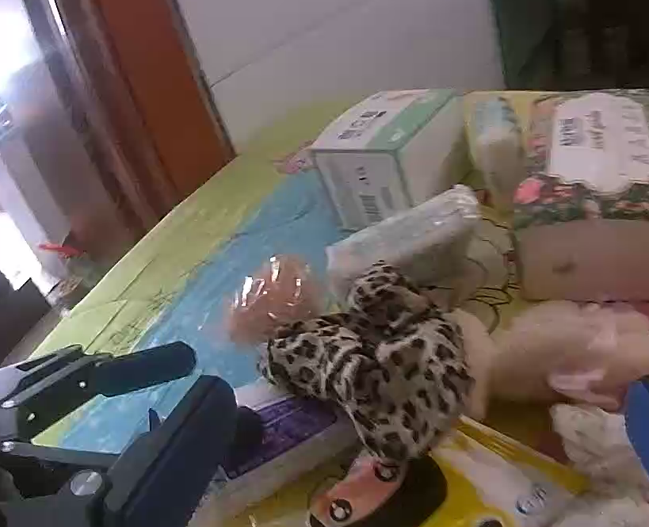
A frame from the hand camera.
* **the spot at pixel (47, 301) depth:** 1719 millimeters.
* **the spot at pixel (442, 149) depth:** 304 millimeters.
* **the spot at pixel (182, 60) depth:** 481 millimeters.
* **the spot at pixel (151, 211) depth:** 562 millimeters.
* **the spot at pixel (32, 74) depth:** 588 millimeters.
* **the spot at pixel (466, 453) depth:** 160 millimeters.
